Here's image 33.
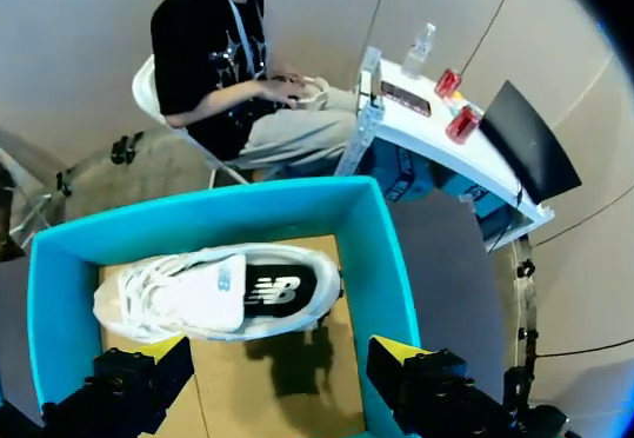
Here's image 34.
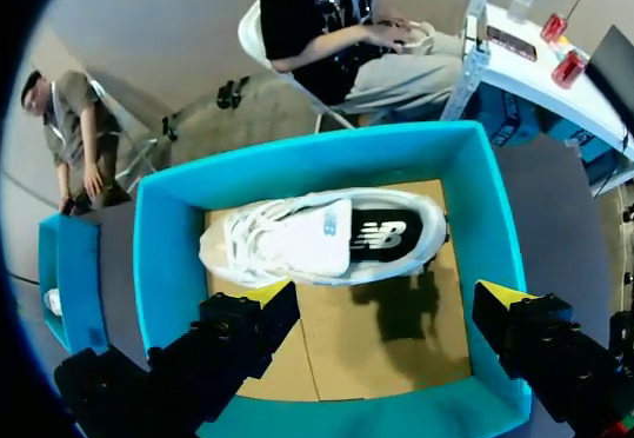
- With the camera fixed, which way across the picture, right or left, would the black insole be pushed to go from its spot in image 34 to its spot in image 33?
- Left
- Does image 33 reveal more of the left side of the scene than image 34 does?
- No
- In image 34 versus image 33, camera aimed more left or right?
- Left
